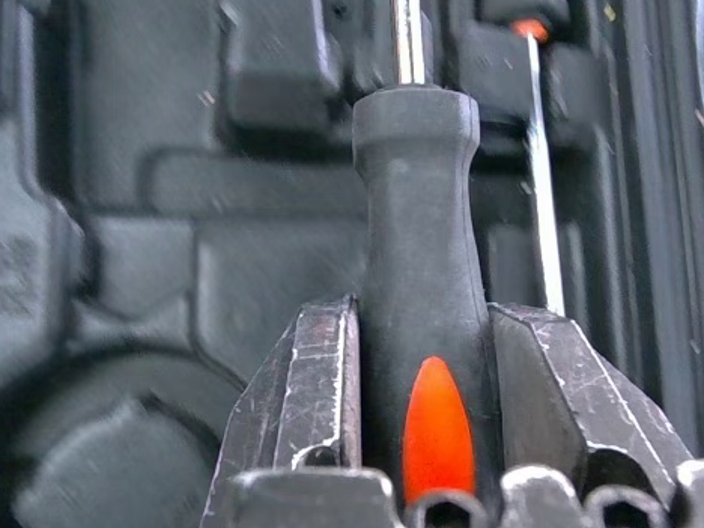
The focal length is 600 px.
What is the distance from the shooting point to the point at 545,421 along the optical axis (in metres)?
0.068

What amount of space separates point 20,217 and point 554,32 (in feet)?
0.386

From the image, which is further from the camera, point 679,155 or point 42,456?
point 679,155

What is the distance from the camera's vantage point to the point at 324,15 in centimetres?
12.3

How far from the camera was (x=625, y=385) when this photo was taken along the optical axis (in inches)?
2.67

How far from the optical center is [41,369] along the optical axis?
9.9cm

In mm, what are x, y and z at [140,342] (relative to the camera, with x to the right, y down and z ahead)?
(-38, 14, 107)

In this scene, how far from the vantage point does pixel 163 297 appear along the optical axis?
109 mm

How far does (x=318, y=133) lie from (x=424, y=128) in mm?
31

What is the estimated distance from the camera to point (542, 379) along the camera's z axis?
0.232 feet

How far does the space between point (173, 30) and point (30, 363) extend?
70 mm

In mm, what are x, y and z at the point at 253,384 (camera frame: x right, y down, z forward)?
(-12, 15, 72)

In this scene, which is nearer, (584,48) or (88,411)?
(88,411)

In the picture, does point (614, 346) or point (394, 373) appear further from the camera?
point (614, 346)

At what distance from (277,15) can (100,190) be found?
0.048m

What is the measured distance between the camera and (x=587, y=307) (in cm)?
12.7

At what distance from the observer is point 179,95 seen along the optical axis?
121mm

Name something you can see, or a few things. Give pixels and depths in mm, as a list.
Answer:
- screwdriver [421,318]: 85 mm
